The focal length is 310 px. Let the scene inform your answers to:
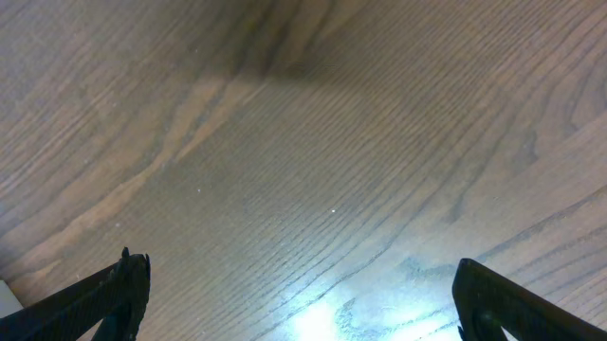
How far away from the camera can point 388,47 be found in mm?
241

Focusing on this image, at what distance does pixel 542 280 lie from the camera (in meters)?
0.240

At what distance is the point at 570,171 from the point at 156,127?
332 millimetres

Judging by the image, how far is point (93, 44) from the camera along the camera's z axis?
0.261 m

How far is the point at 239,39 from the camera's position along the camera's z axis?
25.0 cm

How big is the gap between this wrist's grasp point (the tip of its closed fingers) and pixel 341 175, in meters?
0.160

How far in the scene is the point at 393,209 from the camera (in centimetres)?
24.7

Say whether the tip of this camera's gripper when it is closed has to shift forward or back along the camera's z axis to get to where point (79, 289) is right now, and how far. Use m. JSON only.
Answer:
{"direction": "back", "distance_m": 0.026}

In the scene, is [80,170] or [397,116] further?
[80,170]

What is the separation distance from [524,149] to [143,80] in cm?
31.3

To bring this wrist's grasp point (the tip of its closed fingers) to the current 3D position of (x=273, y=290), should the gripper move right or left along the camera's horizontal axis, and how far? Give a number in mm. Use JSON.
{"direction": "left", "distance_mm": 23}

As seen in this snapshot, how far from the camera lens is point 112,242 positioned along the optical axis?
10.54 inches

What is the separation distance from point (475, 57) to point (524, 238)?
0.147m

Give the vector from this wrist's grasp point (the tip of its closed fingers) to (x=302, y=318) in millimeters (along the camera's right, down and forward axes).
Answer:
(1, 91, 162)

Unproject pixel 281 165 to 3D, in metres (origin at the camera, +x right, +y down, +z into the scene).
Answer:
(-0.016, -0.003, 0.252)

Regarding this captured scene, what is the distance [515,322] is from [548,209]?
0.221 meters

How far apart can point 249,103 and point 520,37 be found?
8.48 inches

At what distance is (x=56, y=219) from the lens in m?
0.271

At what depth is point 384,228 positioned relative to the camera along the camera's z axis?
0.248 meters

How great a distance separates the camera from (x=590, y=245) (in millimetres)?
236

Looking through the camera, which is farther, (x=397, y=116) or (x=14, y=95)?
(x=14, y=95)

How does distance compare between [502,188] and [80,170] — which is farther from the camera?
[80,170]

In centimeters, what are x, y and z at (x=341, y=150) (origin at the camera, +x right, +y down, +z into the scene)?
(3.3, -1.5, 24.8)

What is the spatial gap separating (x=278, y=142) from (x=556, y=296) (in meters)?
0.251

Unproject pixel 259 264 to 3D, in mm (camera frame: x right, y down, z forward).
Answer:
(-35, 80, 258)
